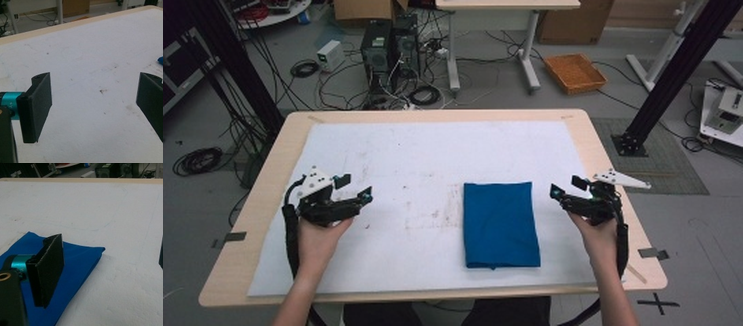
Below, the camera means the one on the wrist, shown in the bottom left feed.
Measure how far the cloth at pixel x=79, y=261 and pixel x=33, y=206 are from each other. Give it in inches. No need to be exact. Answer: 10 inches
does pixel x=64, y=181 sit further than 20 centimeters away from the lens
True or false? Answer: true
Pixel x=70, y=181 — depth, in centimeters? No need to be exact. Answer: 48 centimeters
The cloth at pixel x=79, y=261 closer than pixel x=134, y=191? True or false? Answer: true
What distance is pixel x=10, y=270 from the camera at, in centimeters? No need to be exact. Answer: 8 centimeters
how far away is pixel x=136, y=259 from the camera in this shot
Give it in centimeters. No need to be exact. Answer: 20 centimeters
